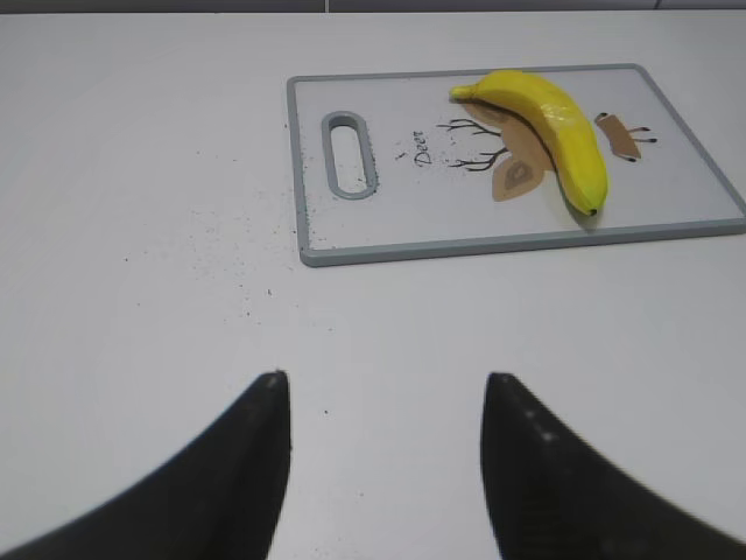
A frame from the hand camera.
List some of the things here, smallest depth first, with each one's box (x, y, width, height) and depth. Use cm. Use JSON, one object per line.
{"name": "white cutting board", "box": [288, 64, 458, 202], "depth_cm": 45.3}
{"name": "yellow banana", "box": [450, 70, 158, 146], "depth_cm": 45.6}

